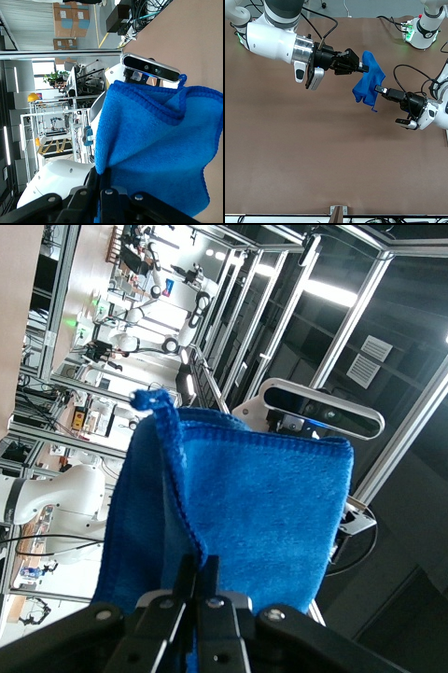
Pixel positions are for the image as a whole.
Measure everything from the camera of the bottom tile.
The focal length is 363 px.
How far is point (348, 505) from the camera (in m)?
0.366
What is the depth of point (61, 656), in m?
0.095
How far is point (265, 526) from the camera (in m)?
0.184
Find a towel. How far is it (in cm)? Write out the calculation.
Position in the image: (248, 506)
Edge pixels: (113, 495), (333, 538)
Span in pixels = sqrt((333 - 113)**2 + (538 - 495)**2) = 224 px
True span ~ 11.7 cm
Distance from the camera = focal length * true span / span in pixels = 363 * 11.7 / 224 = 19.0 cm
